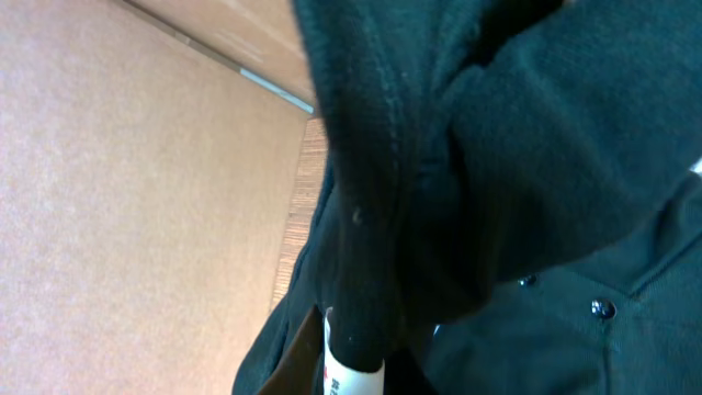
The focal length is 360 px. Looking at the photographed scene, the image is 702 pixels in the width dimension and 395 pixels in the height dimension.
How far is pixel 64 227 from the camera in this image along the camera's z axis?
11.20 inches

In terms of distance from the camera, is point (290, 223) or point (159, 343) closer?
point (159, 343)

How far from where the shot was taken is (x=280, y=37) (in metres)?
0.323

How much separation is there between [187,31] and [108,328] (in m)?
0.283

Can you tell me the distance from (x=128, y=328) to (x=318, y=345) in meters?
0.338

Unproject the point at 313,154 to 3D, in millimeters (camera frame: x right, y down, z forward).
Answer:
(-55, -61, 498)

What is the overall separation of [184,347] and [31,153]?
9.06 inches

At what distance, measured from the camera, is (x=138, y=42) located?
0.323 metres

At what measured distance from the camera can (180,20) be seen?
1.049 feet

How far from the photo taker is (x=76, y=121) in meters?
0.289

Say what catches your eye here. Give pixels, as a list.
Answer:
- black fabric [495, 165]
- small white tag [353, 377]

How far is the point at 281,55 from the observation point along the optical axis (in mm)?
358

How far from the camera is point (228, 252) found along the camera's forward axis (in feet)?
1.358

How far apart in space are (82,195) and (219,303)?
18.2cm

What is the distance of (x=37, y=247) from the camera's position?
0.891 feet

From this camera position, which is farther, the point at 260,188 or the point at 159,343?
the point at 260,188

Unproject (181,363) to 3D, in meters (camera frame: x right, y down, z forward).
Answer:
(-0.180, 0.175, 0.373)

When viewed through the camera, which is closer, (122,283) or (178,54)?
(122,283)
